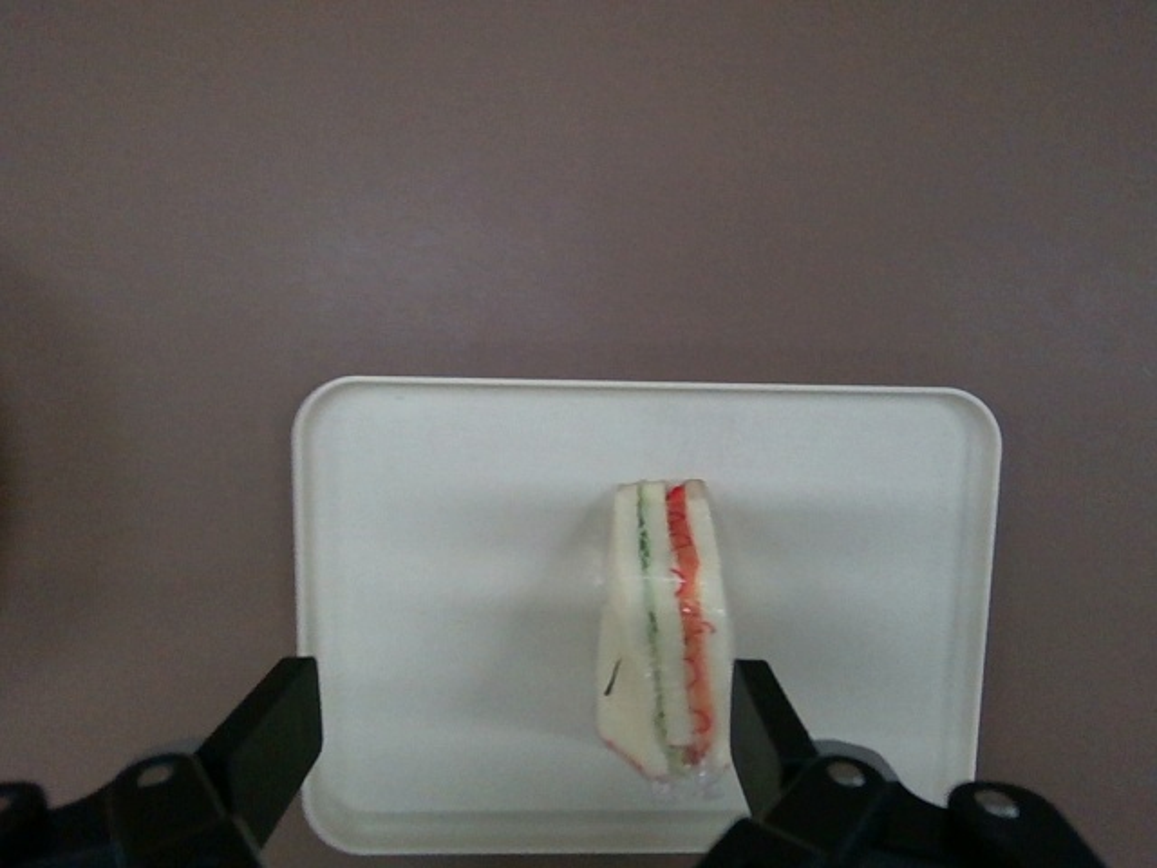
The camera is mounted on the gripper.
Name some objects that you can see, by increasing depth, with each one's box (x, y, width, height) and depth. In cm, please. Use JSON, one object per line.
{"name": "wrapped sandwich", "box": [597, 479, 137, 304], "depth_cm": 30.0}
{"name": "white plastic tray", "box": [293, 378, 707, 476], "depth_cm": 37.9}

